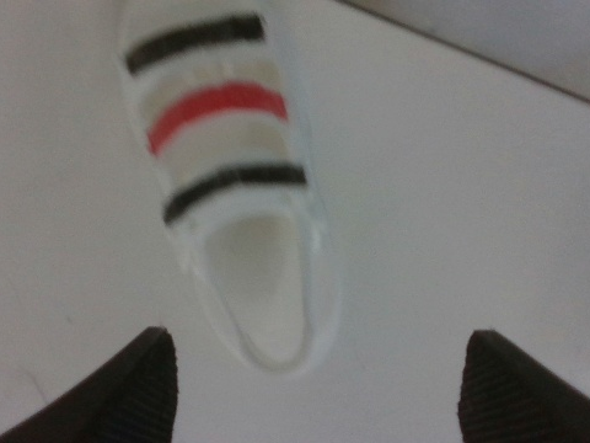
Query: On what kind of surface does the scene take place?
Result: The scene takes place on a plain, pale grey or off-white surface.
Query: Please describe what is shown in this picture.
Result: The picture is a blurry view of a single white slip-on shoe with two black stripes and one red stripe, lying on a pale surface with dark gripper fingers visible at the lower corners.
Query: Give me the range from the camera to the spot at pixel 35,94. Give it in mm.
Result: Roughly 183 millimetres.
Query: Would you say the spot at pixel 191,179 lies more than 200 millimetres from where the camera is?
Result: No.
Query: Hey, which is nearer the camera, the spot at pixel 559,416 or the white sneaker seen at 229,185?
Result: The spot at pixel 559,416.
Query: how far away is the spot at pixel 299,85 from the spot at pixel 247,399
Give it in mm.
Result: Roughly 112 millimetres.
